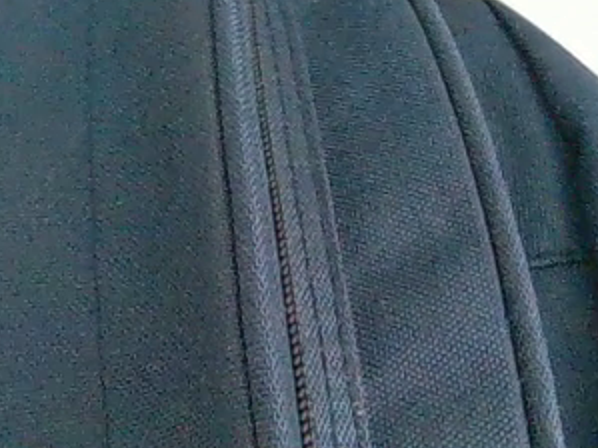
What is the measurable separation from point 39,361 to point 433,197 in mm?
67

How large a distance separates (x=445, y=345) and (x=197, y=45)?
0.062 meters

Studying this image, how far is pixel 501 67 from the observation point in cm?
16.4

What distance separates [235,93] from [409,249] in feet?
0.121

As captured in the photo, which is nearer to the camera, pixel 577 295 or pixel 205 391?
pixel 205 391

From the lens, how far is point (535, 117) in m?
0.158

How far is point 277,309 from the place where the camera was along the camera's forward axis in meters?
0.106

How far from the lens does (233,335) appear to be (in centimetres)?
10.4

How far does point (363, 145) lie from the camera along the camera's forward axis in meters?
0.136

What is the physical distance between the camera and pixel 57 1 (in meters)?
0.145

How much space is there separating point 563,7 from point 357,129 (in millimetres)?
507

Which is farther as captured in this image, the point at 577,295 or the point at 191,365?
the point at 577,295

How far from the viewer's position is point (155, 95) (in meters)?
0.127

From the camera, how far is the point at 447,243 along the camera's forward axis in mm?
128

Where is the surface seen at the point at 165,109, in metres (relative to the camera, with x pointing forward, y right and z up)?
(0.125, -0.021, 0.018)

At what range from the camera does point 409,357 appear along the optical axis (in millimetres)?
119

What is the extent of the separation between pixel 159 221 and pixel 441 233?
4.5 cm

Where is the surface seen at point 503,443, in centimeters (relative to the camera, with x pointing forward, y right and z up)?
(11.5, 3.0, -3.2)

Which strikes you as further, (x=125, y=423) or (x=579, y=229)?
(x=579, y=229)

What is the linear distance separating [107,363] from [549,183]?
89 mm

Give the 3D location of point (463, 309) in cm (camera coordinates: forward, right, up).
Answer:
(12.3, 2.5, -1.3)
